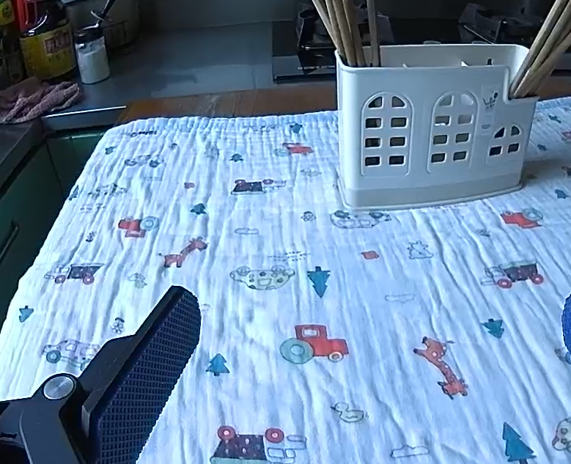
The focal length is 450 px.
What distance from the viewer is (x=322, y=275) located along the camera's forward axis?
1.184 ft

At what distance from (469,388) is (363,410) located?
0.231 feet

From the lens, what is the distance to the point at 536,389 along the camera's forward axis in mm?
253

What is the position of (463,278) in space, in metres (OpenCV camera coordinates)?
(0.140, 0.040, 0.341)

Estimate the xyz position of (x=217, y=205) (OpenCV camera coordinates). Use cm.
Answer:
(-6.9, -2.5, 45.4)

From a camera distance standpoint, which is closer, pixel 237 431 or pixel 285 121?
pixel 237 431

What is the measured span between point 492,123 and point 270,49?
0.64 m

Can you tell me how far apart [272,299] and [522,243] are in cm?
22.1

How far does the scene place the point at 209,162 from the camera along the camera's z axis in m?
0.52

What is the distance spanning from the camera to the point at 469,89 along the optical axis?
1.144 feet

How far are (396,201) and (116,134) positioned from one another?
40.0cm

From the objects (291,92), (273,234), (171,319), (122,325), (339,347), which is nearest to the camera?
(171,319)

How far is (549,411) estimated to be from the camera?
0.24m

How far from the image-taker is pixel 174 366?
0.10m

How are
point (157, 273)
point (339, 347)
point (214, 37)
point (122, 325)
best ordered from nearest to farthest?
point (339, 347) → point (122, 325) → point (157, 273) → point (214, 37)

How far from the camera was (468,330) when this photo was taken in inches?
11.87

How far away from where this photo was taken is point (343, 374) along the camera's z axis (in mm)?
289

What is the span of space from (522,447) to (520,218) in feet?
0.78

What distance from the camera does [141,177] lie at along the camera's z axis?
19.94 inches

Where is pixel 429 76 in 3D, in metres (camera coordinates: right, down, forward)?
(0.117, -0.127, 0.341)

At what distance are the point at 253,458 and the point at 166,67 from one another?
2.600ft

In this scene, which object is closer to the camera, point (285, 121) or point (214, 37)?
point (285, 121)

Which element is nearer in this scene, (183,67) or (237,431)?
(237,431)
